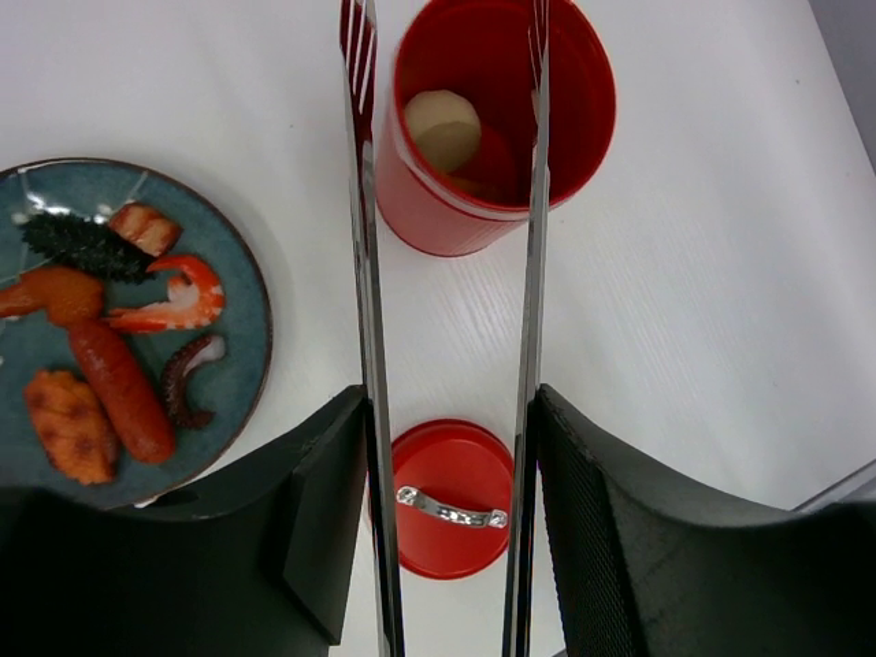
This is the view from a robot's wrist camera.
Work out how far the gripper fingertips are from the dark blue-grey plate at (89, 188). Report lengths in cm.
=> Distance is 29.7 cm.
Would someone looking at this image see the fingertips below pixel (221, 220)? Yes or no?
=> Yes.
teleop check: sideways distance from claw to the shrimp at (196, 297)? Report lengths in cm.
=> Should be 15.8 cm left.
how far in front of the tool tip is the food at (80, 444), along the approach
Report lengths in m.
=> Around 0.066 m forward.
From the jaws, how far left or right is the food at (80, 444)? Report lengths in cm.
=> 21.7 cm left or so.
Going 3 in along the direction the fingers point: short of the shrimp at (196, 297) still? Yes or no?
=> Yes.
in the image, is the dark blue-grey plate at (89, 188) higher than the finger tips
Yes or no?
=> Yes.
